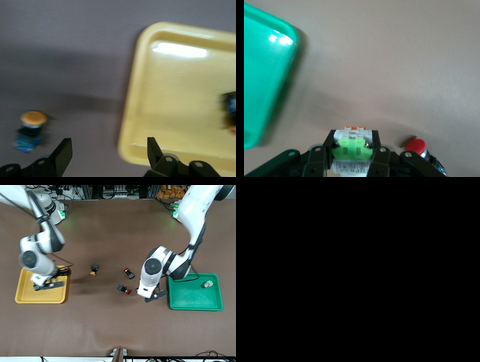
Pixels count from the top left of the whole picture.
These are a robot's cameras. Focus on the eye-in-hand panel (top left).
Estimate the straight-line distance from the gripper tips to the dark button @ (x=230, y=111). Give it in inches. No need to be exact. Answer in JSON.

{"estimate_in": 10}

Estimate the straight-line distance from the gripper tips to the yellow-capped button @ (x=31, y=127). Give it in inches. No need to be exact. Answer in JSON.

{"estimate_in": 7}

